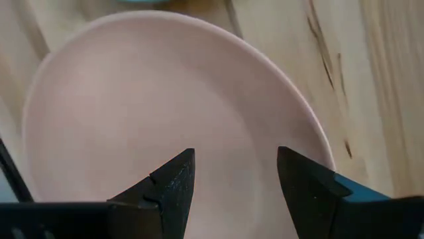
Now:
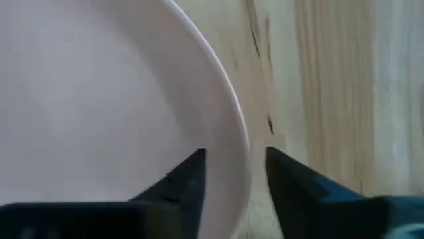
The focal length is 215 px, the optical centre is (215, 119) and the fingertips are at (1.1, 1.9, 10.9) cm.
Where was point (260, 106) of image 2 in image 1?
[337, 132]
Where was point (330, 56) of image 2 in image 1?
[408, 79]
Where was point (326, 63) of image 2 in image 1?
[404, 86]
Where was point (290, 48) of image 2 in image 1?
[364, 76]
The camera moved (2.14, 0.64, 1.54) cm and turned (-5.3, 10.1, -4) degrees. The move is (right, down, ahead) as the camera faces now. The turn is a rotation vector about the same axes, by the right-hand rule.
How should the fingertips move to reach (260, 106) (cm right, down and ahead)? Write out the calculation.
In image 1: (337, 132)
Lens distortion: small
Without the rotation = (337, 132) rotated by (5.3, -10.1, 4) degrees = (290, 118)
Shift in x = 290 - 260 = 30 px
Pixels from centre = 290 - 215 = 75 px
Depth = (focal length · move right - pixels from centre · move ahead) / shift = (215 · 2.14 - 75 · 1.54) / 30 = (460.1 - 115.5) / 30 = 344.6 / 30 = 11.5 cm
Right of the camera = (x - centre x) · depth / focal length = (260 - 215) · 11.5 / 215 = 2.4 cm
Down from the camera = (y - centre y) · depth / focal length = (106 - 119) · 11.5 / 215 = -0.7 cm
From the fingertips = (right, down, depth) - fingertips = (2.4, -0.7, 11.5) - (1.1, 1.9, 10.9) = (1.3, -2.6, 0.6) cm
Between the fingers? no
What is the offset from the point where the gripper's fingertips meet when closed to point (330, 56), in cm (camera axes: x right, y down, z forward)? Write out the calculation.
In image 1: (408, 79)
Lens distortion: small
Without the rotation = (408, 79) rotated by (5.3, -10.1, 4) degrees = (354, 75)
Shift in x = 354 - 330 = 24 px
Pixels from centre = 354 - 215 = 139 px
Depth = (focal length · move right - pixels from centre · move ahead) / shift = (215 · 2.14 - 139 · 1.54) / 24 = (460.1 - 214.06) / 24 = 246.04 / 24 = 10.3 cm
Right of the camera = (x - centre x) · depth / focal length = (330 - 215) · 10.3 / 215 = 5.5 cm
Down from the camera = (y - centre y) · depth / focal length = (56 - 119) · 10.3 / 215 = -3.0 cm
From the fingertips = (right, down, depth) - fingertips = (5.5, -3.0, 10.3) - (1.1, 1.9, 10.9) = (4.4, -4.9, -0.6) cm
Between the fingers? no
